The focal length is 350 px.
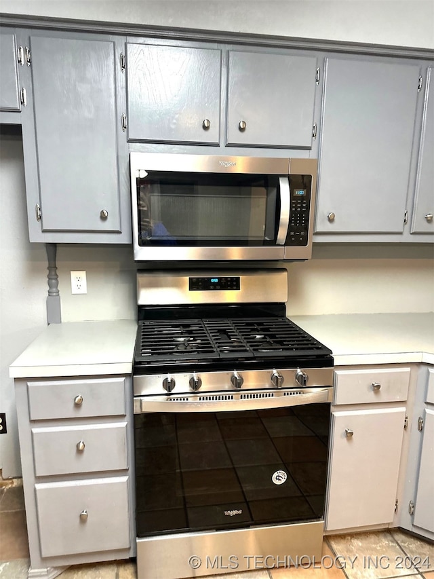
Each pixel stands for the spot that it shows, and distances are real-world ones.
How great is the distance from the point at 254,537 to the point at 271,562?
0.15 m

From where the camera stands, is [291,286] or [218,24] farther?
[291,286]

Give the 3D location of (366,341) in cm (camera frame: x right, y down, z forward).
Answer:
(67, 23, 158)

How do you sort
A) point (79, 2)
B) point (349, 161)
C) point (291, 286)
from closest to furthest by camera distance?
point (79, 2), point (349, 161), point (291, 286)

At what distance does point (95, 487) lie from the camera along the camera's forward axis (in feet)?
4.47

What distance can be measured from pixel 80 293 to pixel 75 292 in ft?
0.08

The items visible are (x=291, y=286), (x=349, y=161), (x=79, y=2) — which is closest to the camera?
(x=79, y=2)

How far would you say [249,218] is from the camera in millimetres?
1562

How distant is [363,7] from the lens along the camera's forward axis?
1494 mm

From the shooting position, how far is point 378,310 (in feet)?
6.95

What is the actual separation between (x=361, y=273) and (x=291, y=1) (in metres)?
1.36

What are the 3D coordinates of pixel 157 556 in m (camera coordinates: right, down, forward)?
(-0.23, 1.05, 1.40)

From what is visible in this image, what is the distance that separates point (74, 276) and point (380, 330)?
5.12 ft

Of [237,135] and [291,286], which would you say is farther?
[291,286]

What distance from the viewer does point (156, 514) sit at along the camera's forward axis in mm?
1370

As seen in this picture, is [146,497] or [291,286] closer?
[146,497]

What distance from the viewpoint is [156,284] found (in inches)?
68.1

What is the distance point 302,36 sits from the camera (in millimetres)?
1470

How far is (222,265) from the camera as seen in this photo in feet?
6.07

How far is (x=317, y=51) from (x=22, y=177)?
1.47m

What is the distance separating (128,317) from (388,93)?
5.37 feet

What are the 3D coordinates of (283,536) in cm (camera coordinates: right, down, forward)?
(28, 103, 148)

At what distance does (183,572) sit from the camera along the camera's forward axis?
1.43m
